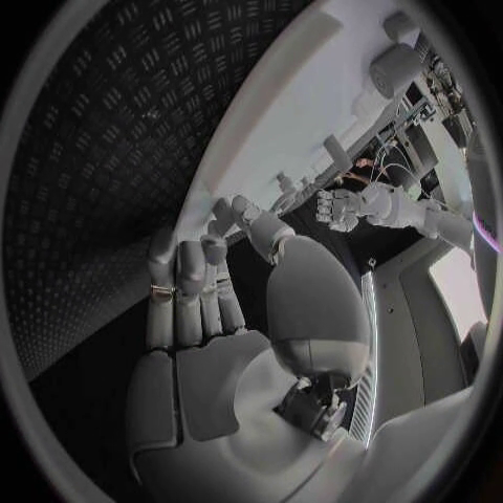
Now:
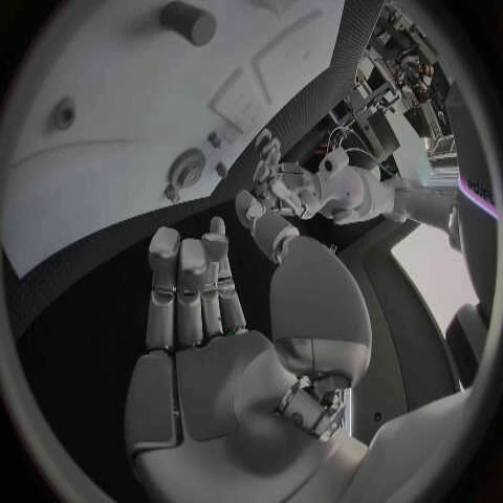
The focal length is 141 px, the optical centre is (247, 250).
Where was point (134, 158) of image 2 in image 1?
[270, 195]
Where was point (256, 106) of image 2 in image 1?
[331, 158]
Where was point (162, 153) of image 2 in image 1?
[280, 191]
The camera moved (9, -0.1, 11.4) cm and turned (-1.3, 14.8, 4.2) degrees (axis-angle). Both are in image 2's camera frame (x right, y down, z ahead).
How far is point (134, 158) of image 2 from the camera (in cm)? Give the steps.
In image 1: (270, 195)
Lens distortion: too large to triangulate
Estimated depth ≈ 10.6 cm
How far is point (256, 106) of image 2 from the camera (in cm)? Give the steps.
In image 1: (331, 158)
Lens distortion: too large to triangulate
Estimated depth ≈ 17.5 cm
